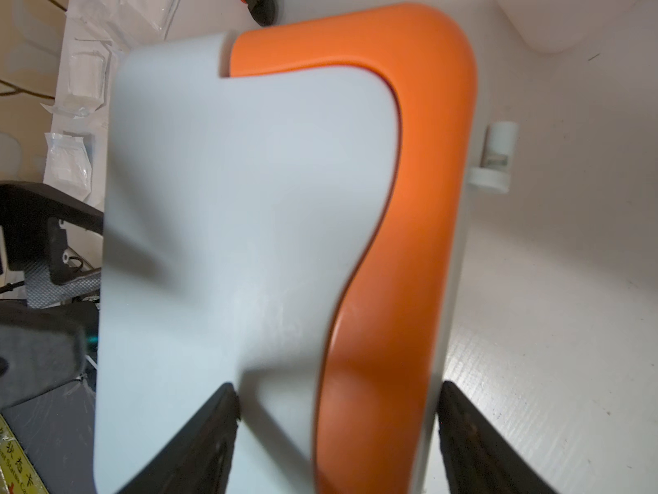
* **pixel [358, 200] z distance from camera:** 2.8 inches
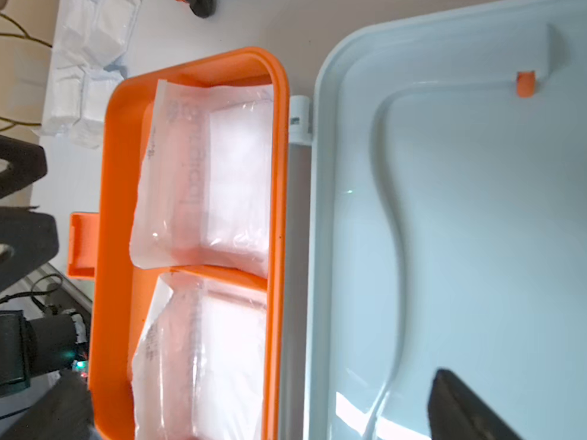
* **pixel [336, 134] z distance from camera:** 7.0 inches
